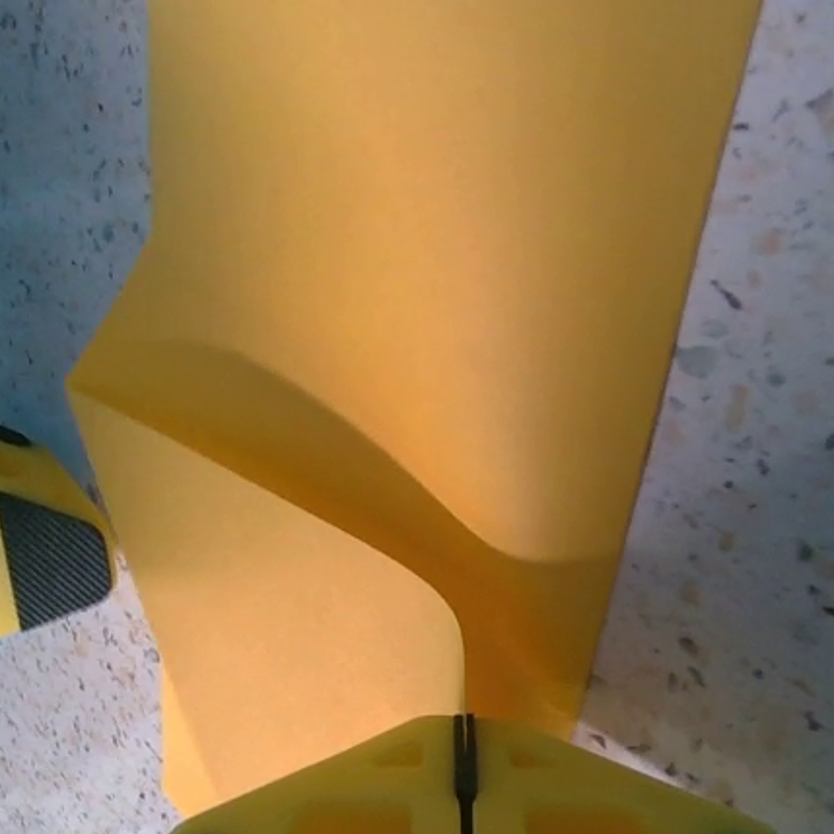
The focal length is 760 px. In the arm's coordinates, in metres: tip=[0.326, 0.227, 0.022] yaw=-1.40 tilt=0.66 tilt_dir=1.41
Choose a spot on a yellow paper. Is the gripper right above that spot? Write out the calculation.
Yellow paper: at (368, 383)
Spot straight below the gripper: (526, 706)
Offset right in the image ≈ -0.026 m
Offset up in the image ≈ 0.042 m
Image right, in the arm's axes = (cos(yaw), sin(yaw)) = (cos(-1.40), sin(-1.40)) = (0.170, -0.985)
Image up, in the arm's axes = (-sin(yaw), cos(yaw)) = (0.985, 0.170)
Move = offset right · image right + offset up · image up = -0.026 · (0.170, -0.985) + 0.042 · (0.985, 0.170) = (0.037, 0.033) m
Goal = tip + move = (0.326, 0.227) + (0.037, 0.033) = (0.363, 0.260) m
Distance to move = √(0.037² + 0.033²) = 0.050 m
Lined up (within 0.02 m)? 0.050 ≥ 0.02, so no
